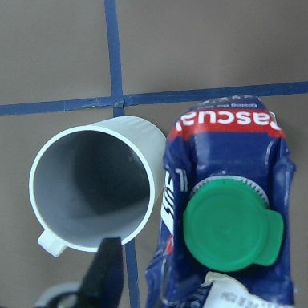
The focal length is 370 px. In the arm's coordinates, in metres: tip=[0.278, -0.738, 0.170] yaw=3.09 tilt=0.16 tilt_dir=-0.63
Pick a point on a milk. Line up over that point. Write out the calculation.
Milk: pixel (228, 203)
Spot straight below the gripper: (214, 249)
Error right in the picture ≈ 0.008 m
Error up in the picture ≈ 0.026 m
Picture right, in the arm's axes = (cos(yaw), sin(yaw)) = (cos(3.09), sin(3.09)) = (-0.999, 0.052)
Picture up, in the arm's axes = (-sin(yaw), cos(yaw)) = (-0.052, -0.999)
Move = error right × picture right + error up × picture up = 0.008 × (-0.999, 0.052) + 0.026 × (-0.052, -0.999) = (-0.009, -0.026) m
New position = tip + move = (0.278, -0.738) + (-0.009, -0.026) = (0.269, -0.764) m
Length of the move = √((-0.009)² + (-0.026)²) = 0.028 m
Lined up before the move (within 0.02 m)? 0.028 ≥ 0.02, so no
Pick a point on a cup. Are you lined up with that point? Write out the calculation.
Cup: pixel (92, 192)
Spot straight below the gripper: (214, 249)
Error right in the picture ≈ -0.111 m
Error up in the picture ≈ -0.010 m, after correcting for the viewing angle (in raw pixels, the point is above the landing spot)
Picture right, in the arm's axes = (cos(yaw), sin(yaw)) = (cos(3.09), sin(3.09)) = (-0.999, 0.052)
Picture up, in the arm's axes = (-sin(yaw), cos(yaw)) = (-0.052, -0.999)
Move = error right × picture right + error up × picture up = -0.111 × (-0.999, 0.052) + (-0.010) × (-0.052, -0.999) = (0.111, 0.004) m
New position = tip + move = (0.278, -0.738) + (0.111, 0.004) = (0.389, -0.734) m
Length of the move = √(0.111² + 0.004²) = 0.111 m
Lined up (within 0.02 m)? 0.111 ≥ 0.02, so no
